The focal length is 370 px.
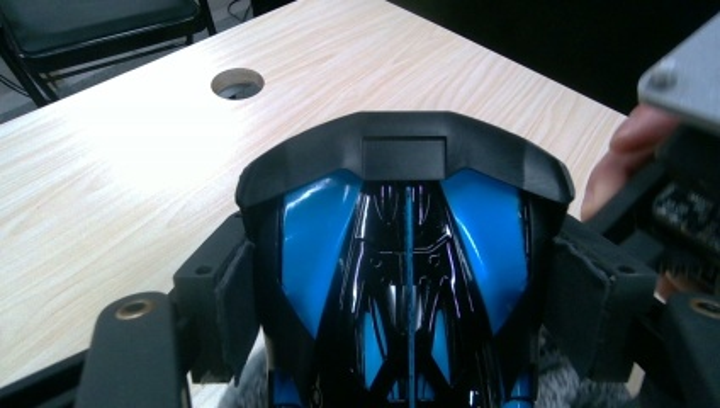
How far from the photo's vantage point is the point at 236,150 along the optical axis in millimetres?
306

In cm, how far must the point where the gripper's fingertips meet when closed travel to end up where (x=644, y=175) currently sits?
9.5

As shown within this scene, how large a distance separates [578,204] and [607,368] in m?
0.280

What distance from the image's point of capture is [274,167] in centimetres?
7.4

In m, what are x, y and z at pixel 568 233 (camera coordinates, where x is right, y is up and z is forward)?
(0.043, -0.006, 0.075)

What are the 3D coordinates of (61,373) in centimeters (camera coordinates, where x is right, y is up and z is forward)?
(-4.6, -2.6, 5.6)

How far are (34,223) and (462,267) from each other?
11.89 inches

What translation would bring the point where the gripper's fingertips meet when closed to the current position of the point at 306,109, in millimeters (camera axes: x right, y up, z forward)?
(-60, 96, 231)

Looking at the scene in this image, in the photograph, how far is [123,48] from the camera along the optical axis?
2.760ft

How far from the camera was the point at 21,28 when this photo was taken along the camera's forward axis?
2.480 ft

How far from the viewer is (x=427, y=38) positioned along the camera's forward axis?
440 millimetres

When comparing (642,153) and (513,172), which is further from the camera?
(642,153)

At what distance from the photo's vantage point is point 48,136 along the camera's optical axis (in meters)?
0.297

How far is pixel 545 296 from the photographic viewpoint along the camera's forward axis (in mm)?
78

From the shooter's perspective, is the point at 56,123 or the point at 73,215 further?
the point at 56,123

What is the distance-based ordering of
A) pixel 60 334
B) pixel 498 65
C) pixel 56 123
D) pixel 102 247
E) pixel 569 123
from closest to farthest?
pixel 60 334 → pixel 102 247 → pixel 56 123 → pixel 569 123 → pixel 498 65

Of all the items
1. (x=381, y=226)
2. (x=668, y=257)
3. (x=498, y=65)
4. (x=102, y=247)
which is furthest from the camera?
(x=498, y=65)

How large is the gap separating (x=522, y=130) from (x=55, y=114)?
420mm

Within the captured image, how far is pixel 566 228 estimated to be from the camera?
0.256ft

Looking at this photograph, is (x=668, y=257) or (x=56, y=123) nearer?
(x=668, y=257)

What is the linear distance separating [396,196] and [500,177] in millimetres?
21

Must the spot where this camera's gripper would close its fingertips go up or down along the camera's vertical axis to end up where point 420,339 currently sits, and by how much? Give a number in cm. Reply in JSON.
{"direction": "down", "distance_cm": 1.9}

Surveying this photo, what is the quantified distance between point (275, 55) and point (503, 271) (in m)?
0.381

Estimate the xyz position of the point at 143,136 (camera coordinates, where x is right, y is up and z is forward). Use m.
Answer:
(-0.181, 0.056, 0.306)

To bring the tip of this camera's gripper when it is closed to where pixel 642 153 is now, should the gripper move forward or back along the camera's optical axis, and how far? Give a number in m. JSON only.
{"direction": "forward", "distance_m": 0.020}

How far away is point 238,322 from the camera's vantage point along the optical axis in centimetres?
7.1
